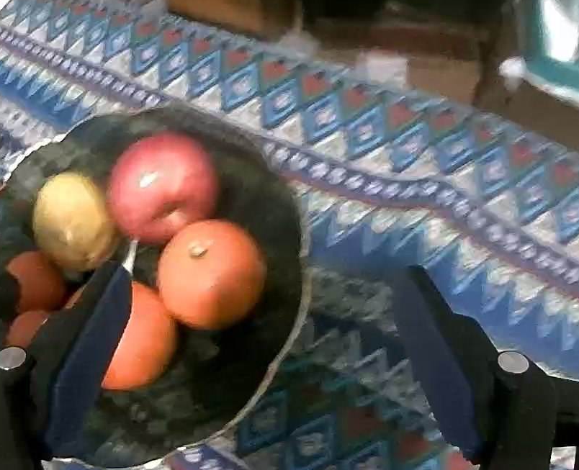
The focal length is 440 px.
### Is the point at x=376, y=455 out past 100 millimetres from the camera?
Yes

### Please compare the point at x=371, y=187 and the point at x=389, y=357 and say which is nearer to the camera. Use a full sentence.
In the depth comparison of the point at x=371, y=187 and the point at x=389, y=357, the closer one is the point at x=389, y=357.

### Quick one: depth of the point at x=539, y=341? Use a full sentence.
Measured from the camera, the point at x=539, y=341 is 250 millimetres away.

